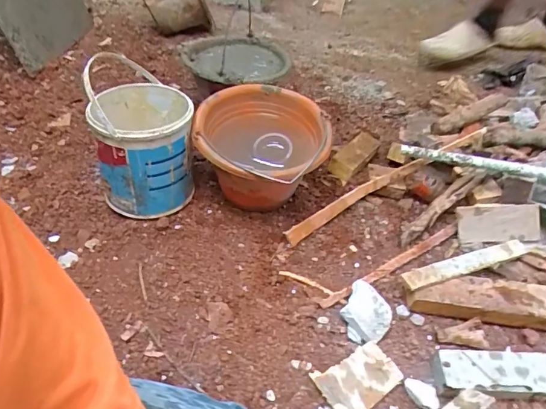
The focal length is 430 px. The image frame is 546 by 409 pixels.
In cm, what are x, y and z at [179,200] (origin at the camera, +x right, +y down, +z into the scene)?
(-18.9, -0.8, 85.9)

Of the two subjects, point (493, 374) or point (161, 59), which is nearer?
point (493, 374)

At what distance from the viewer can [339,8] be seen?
211.7 cm

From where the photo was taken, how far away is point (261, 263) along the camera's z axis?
0.793 m

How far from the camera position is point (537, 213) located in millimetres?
843

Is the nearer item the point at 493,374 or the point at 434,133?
the point at 493,374

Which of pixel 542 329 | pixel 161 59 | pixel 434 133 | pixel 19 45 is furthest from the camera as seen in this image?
pixel 161 59

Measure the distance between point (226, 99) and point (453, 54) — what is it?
3.675ft

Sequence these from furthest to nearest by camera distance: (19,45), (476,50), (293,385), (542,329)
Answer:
(476,50) > (19,45) > (542,329) > (293,385)

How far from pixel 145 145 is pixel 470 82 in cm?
113.2

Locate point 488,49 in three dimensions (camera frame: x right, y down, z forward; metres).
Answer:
(0.785, -0.567, 1.619)

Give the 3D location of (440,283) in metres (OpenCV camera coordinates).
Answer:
(0.273, 0.129, 0.722)

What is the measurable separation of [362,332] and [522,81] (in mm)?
1091

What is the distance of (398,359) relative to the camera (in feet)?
2.234

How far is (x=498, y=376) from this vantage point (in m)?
0.632

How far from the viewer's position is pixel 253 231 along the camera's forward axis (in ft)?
2.772

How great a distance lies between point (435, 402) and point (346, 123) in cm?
76.7

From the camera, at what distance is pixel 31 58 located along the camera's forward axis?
1270 mm

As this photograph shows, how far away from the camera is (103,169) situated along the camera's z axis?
79.8 centimetres

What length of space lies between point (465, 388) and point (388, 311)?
15.2 cm

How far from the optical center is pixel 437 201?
890 millimetres

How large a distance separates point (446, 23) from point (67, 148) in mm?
1959

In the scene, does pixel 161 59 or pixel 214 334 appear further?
pixel 161 59
